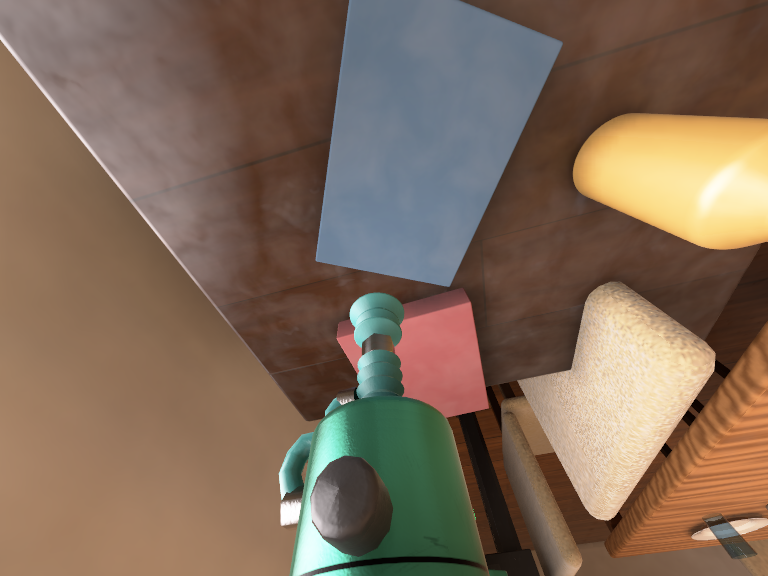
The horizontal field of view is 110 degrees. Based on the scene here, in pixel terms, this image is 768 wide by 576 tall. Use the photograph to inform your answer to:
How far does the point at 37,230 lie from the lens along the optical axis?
1.043ft

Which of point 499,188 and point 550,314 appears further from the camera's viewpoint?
point 550,314

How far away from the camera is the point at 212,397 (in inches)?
19.87

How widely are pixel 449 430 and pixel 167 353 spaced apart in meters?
0.524

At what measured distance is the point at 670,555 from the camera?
3.786 meters

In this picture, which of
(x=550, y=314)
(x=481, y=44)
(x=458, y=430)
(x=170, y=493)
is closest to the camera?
(x=481, y=44)

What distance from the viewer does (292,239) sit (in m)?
0.278

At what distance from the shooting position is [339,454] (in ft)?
0.194

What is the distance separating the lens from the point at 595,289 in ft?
1.097

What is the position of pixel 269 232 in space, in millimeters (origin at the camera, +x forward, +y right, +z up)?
(273, -115, 56)

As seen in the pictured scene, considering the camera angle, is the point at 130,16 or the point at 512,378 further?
the point at 512,378

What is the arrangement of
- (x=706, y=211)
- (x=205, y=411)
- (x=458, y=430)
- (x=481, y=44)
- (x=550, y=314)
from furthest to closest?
(x=458, y=430), (x=205, y=411), (x=550, y=314), (x=481, y=44), (x=706, y=211)

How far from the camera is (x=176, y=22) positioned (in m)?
0.185

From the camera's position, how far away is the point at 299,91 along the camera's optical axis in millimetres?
210

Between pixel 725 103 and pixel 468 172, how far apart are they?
227 mm

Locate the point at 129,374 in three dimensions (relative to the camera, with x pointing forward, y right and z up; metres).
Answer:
(0.377, -0.353, -0.120)

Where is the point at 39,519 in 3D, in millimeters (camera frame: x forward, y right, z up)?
(267, -338, -227)

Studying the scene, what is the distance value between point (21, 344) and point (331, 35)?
1.395ft

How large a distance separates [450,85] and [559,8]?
95 millimetres

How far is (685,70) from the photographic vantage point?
0.214 m

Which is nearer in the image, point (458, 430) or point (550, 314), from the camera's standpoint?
point (550, 314)

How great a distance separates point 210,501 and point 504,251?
59.5 centimetres

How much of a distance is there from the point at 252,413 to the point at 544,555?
3.449 feet
